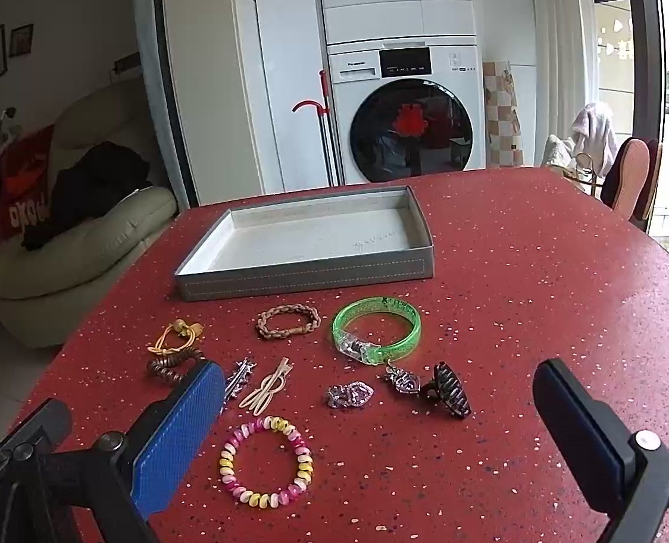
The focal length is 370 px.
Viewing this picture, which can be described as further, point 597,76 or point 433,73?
point 433,73

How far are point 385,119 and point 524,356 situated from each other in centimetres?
127.2

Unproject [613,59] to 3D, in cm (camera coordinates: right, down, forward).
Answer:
(116.3, -91.4, 102.1)

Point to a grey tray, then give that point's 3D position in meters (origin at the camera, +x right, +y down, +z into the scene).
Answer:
[304,269], at (-0.031, -0.002, 0.375)

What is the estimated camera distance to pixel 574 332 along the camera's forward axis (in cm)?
25.8

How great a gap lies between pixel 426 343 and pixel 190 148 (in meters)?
1.16

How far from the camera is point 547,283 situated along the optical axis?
323 mm

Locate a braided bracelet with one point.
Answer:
(289,321)

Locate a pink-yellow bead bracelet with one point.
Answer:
(266, 461)

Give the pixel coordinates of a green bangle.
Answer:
(377, 330)

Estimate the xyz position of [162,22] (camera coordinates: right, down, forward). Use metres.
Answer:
(-0.627, -0.839, 0.946)

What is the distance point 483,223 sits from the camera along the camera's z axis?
463 mm

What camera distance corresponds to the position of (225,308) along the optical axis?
15.15 inches

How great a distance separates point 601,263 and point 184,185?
1289 mm

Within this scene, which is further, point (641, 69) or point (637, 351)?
point (641, 69)

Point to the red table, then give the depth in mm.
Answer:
(566,305), 289 mm

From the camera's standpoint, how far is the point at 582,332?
0.26 m

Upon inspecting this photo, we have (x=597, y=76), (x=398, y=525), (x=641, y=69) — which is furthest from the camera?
(x=597, y=76)

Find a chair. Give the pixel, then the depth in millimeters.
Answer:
(628,177), 682 millimeters

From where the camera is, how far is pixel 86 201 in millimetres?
1130

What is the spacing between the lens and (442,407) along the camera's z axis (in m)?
0.23

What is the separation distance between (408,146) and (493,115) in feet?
1.32

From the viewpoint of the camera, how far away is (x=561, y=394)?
3.09 inches
